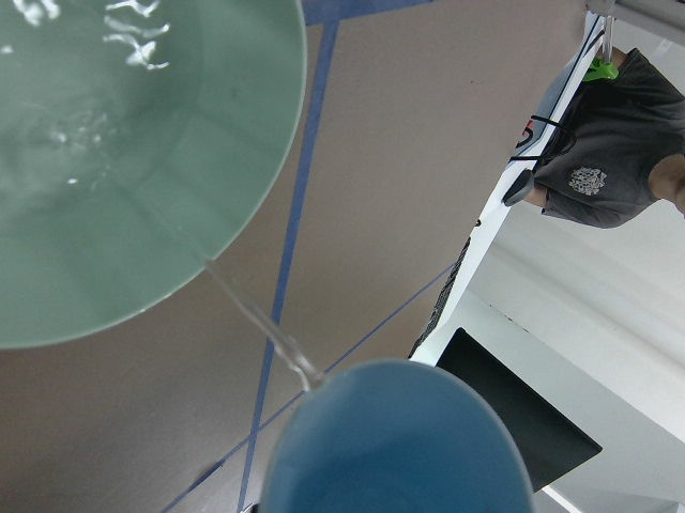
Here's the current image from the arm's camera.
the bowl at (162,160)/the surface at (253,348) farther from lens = surface at (253,348)
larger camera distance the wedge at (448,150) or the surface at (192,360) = no wedge in this image
